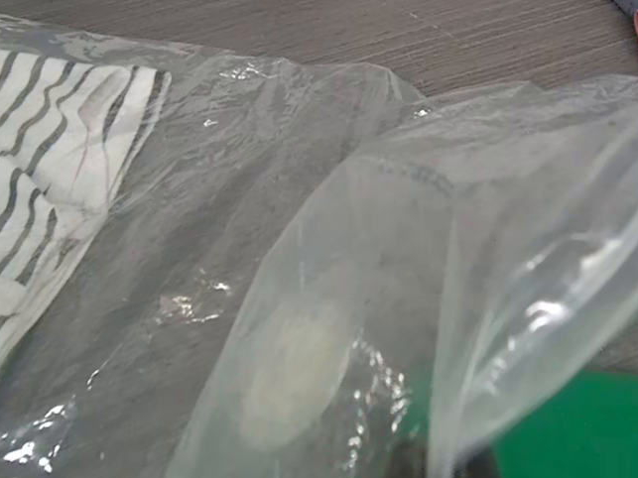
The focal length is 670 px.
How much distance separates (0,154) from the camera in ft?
1.249

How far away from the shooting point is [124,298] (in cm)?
32.5

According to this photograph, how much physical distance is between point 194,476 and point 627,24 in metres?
0.333

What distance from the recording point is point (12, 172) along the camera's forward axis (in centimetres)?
37.1

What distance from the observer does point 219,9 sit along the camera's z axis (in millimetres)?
442

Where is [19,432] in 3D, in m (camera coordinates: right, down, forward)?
(-0.113, 0.067, 0.300)

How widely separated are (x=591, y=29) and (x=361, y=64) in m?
0.149

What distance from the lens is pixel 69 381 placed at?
12.11 inches

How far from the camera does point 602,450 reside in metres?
0.248

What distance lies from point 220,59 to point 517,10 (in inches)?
7.57

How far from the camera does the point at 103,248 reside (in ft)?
1.116

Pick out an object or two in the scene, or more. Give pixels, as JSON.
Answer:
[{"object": "round white valve", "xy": [292, 366]}, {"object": "clear vacuum bag", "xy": [489, 233]}]

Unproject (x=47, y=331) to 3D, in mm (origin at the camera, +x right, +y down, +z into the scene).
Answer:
(-114, 34, 321)

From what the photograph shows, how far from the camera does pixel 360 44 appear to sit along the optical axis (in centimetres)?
40.7
